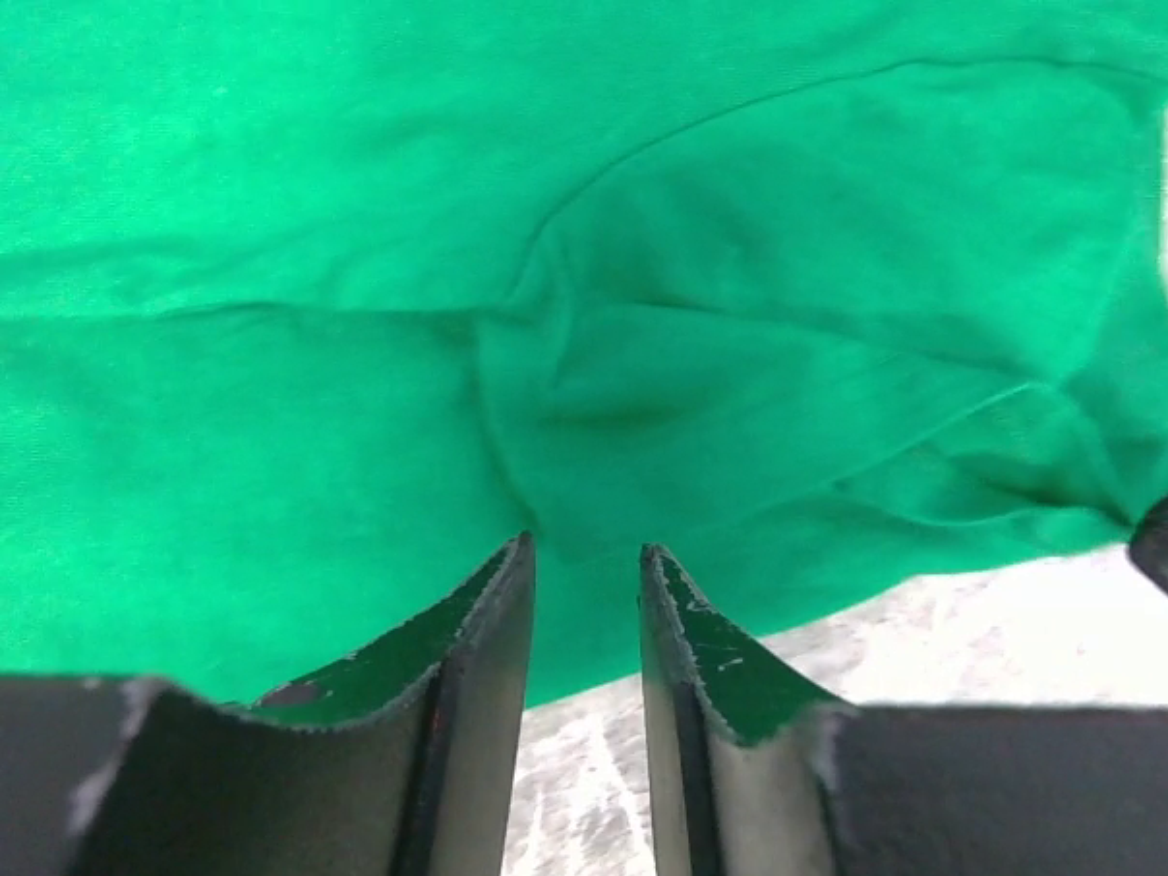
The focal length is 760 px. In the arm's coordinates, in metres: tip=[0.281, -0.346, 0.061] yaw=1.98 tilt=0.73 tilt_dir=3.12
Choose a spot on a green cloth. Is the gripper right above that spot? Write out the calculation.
Green cloth: at (780, 291)
Going straight down, the gripper lands at: (543, 513)
Gap right in the image ≈ 0.060 m
Gap up in the image ≈ 0.053 m
Image right, in the arm's axes = (cos(yaw), sin(yaw)) = (cos(1.98), sin(1.98)) = (-0.398, 0.917)
Image up, in the arm's axes = (-sin(yaw), cos(yaw)) = (-0.917, -0.398)
Move = gap right * image right + gap up * image up = 0.060 * (-0.398, 0.917) + 0.053 * (-0.917, -0.398) = (-0.072, 0.034) m
Target = tip + move = (0.281, -0.346) + (-0.072, 0.034) = (0.209, -0.312) m
Length of the move = sqrt((-0.072)^2 + 0.034^2) = 0.080 m
Lined up (within 0.02 m)? 0.080 >= 0.02, so no
